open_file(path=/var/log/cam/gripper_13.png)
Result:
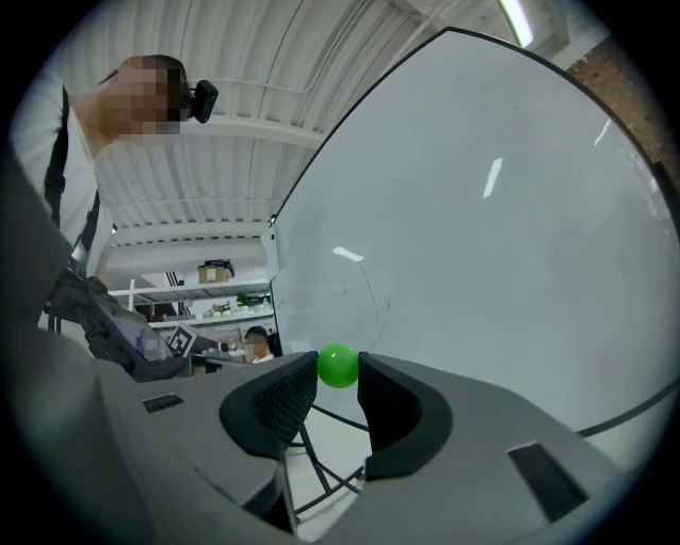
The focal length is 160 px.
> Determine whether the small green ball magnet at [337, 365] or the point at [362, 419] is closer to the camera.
The small green ball magnet at [337, 365], I think.
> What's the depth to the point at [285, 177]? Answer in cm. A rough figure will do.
It's 189 cm away.
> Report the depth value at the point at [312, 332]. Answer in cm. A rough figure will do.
It's roughly 53 cm from the lens.
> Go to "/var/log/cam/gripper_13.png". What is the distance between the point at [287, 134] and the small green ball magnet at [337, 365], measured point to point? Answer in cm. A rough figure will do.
Around 183 cm, point to point.
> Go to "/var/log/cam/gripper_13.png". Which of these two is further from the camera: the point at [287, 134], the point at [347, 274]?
The farther one is the point at [287, 134].
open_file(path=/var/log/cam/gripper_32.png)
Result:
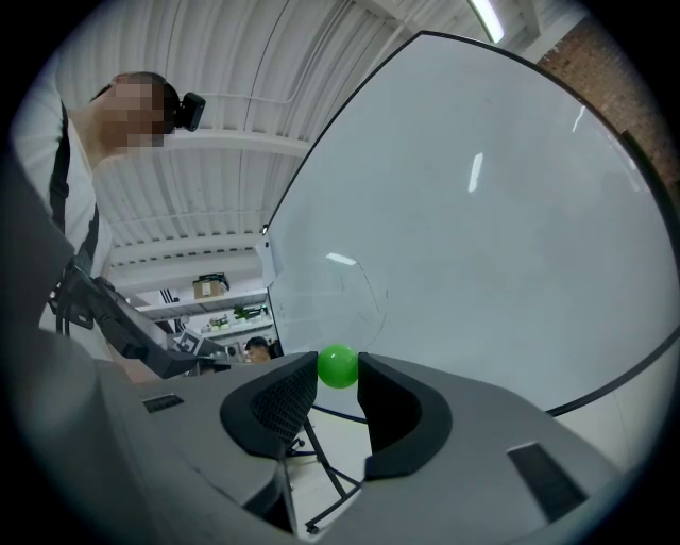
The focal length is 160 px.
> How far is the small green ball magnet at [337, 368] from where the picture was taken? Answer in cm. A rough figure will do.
The camera is 10 cm from the small green ball magnet at [337, 368].
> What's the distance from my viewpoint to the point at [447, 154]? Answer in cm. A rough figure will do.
It's about 23 cm away.
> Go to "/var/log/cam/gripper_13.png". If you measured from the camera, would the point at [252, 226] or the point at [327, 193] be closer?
The point at [327, 193], I think.
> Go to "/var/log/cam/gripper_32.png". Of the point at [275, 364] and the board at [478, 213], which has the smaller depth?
The point at [275, 364] is the nearer one.
